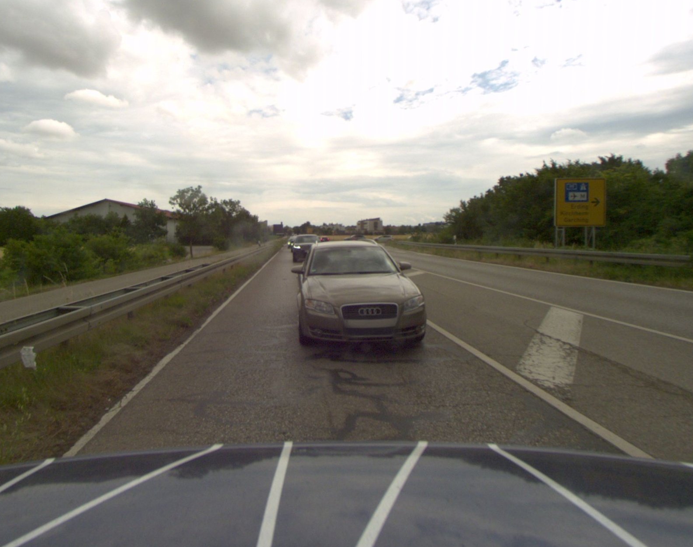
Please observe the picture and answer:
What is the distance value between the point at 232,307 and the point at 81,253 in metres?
10.6

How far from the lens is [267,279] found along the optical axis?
50.0ft

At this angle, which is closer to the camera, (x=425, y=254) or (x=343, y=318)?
(x=343, y=318)

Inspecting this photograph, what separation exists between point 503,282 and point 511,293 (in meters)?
2.26

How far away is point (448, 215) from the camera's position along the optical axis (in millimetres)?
44393

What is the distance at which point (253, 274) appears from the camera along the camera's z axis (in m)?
17.0

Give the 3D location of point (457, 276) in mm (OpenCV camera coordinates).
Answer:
(3856, 50, 15324)

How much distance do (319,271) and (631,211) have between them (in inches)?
1002

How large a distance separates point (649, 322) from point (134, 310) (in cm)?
872

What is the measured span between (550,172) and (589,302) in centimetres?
2501

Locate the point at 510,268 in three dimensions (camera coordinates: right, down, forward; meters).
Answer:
(6.56, -0.28, 17.74)

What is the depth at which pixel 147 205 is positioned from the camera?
7039 cm

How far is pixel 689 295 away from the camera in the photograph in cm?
1047

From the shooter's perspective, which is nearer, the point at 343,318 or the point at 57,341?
the point at 57,341

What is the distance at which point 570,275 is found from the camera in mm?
14400

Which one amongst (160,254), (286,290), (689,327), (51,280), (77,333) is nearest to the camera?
(77,333)

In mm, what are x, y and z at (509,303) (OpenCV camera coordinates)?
(3517, 631, 9617)

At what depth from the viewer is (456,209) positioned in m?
44.8

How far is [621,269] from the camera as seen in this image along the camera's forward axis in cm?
1367

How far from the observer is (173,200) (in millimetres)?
33137

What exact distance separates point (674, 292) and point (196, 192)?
109ft

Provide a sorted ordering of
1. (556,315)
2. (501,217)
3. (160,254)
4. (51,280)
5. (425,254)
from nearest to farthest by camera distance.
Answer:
(556,315), (51,280), (160,254), (425,254), (501,217)
